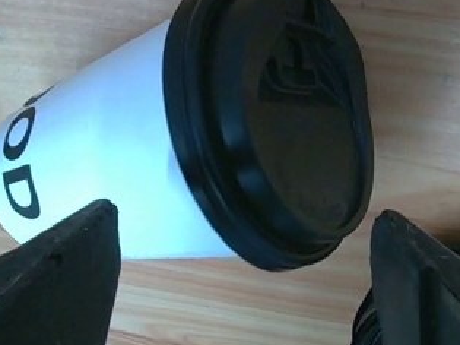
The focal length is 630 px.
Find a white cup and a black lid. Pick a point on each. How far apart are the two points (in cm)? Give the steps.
White cup: at (208, 129), depth ≈ 15.4 cm
Black lid: at (263, 70), depth ≈ 16.1 cm
Gap across the image ≈ 2.0 cm
Depth gap = 16.1 − 15.4 = 0.7 cm
Total distance = √(gap across the image² + depth gap²) = √(2.0² + 0.7²) = 2.1 cm
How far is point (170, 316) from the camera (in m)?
0.309
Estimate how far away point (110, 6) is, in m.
0.241
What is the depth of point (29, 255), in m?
0.108
